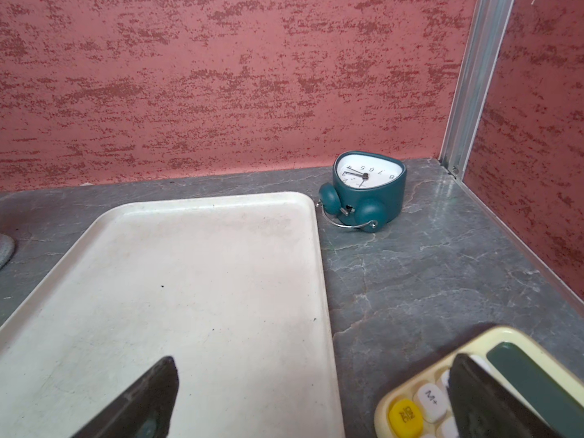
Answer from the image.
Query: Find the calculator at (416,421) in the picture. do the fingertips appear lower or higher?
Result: higher
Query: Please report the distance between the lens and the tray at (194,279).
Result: approx. 27.3 centimeters
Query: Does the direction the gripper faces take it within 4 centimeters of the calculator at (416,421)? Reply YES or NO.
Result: NO
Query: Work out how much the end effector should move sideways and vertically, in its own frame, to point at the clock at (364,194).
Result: right by 6.2 centimeters, down by 2.6 centimeters
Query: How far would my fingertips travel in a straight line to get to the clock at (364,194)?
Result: approx. 22.1 centimeters
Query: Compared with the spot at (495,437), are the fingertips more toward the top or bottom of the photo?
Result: top
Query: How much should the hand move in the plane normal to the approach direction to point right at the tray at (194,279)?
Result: left by 10.9 centimeters, down by 8.8 centimeters
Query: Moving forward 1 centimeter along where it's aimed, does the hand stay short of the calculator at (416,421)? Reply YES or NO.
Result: YES
